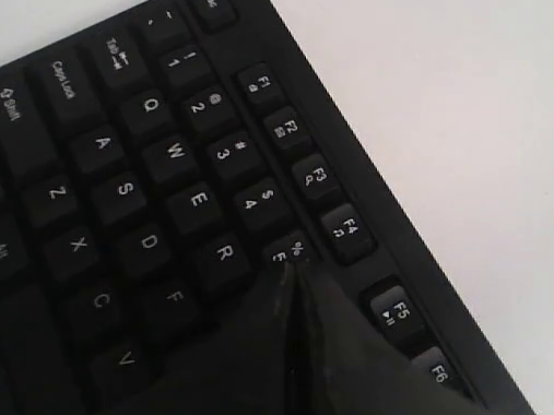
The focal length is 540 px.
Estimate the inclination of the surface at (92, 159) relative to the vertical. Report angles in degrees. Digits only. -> 87
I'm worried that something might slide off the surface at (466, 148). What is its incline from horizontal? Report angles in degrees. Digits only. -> 0
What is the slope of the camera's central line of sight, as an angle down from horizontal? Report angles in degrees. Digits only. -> 72
